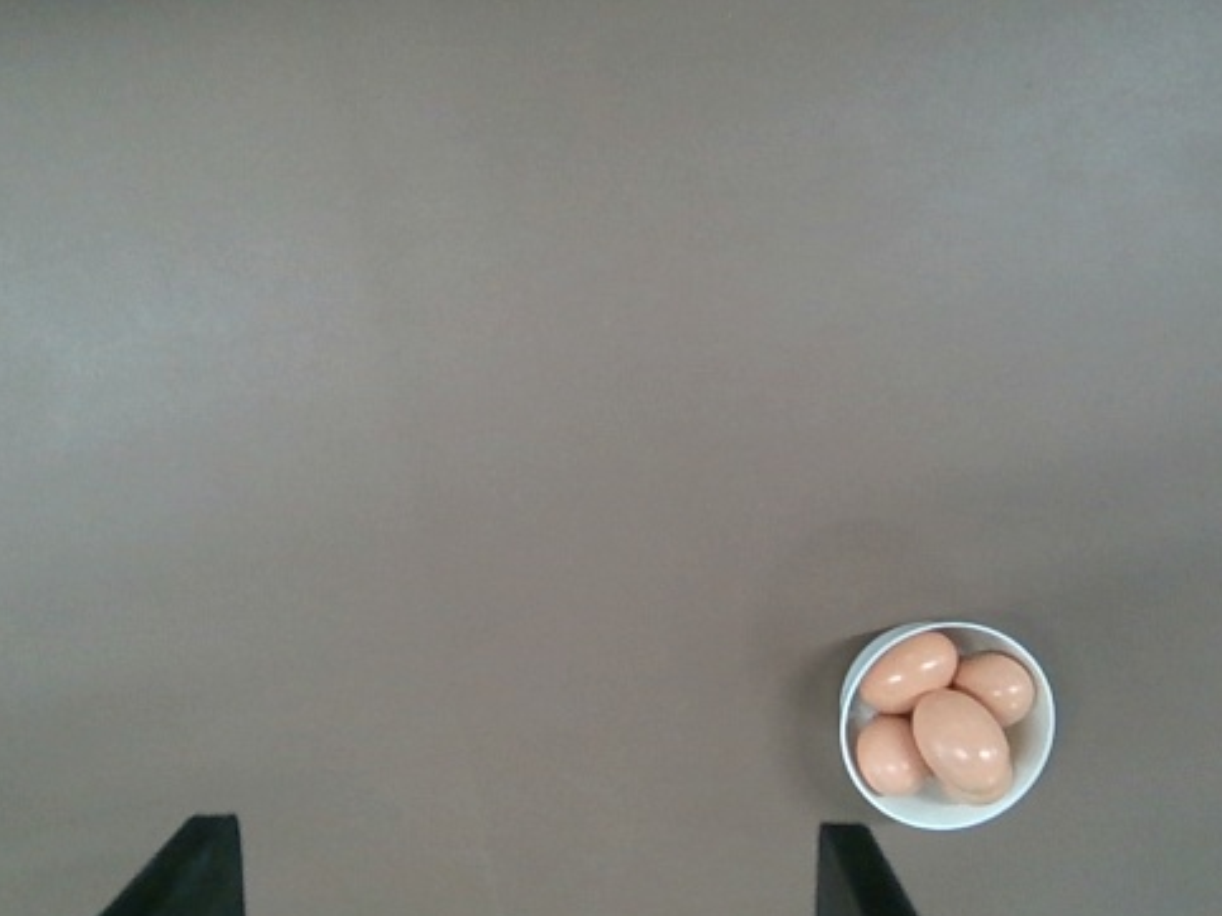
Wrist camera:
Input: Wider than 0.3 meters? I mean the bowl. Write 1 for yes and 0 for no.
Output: 0
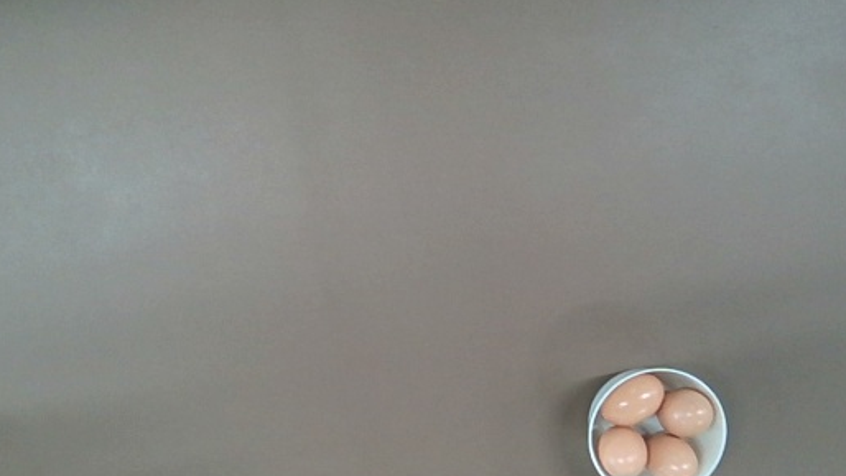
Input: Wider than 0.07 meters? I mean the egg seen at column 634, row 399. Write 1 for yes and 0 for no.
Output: 0
